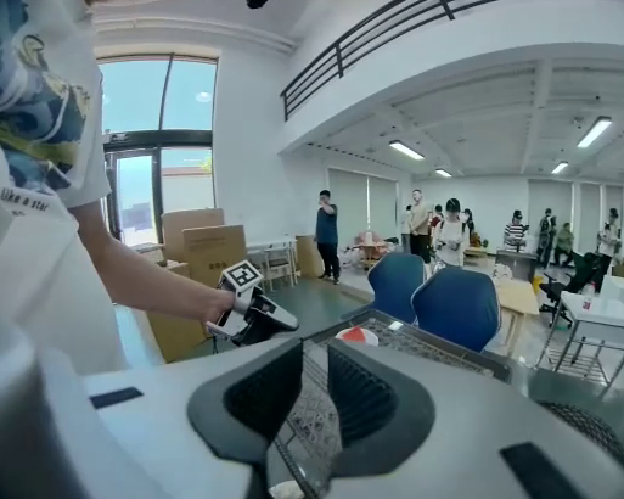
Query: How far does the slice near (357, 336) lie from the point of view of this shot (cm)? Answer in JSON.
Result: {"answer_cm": 59.0}
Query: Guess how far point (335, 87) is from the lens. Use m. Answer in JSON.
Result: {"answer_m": 1.861}
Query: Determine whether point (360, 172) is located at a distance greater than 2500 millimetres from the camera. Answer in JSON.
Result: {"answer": true}
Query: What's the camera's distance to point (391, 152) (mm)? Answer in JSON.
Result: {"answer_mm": 3937}
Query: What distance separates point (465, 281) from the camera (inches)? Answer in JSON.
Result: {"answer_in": 27.9}
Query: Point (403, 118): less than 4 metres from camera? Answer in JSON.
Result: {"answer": true}
